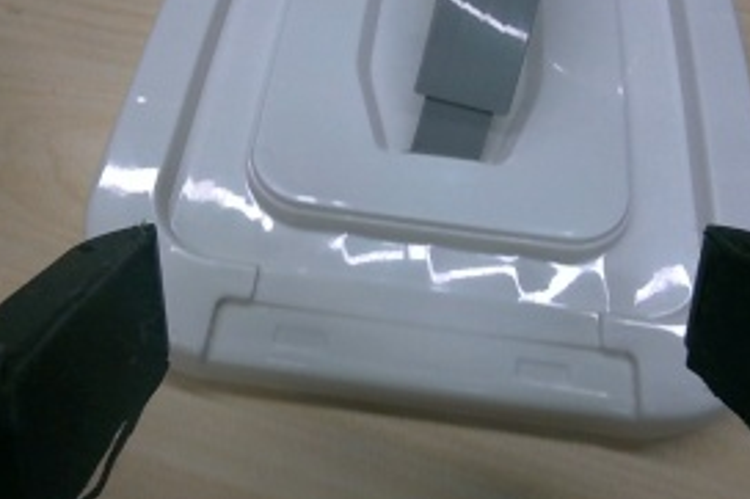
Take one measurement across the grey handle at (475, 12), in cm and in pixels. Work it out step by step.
True size: about 2.3 cm
Edge pixels: (437, 4), (531, 26)
Size in pixels = sqrt((531 - 437)^2 + (26 - 4)^2) = 97 px
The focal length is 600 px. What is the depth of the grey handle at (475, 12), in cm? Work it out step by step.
Depth = focal length * true size / size in pixels = 600 * 2.3 / 97 = 14.2 cm
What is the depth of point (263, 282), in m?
0.137
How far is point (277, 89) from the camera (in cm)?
16.4
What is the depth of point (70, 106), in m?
0.173
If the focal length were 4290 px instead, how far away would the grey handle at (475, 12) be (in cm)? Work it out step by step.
Depth = focal length * true size / size in pixels = 4290 * 2.3 / 97 = 101.7 cm
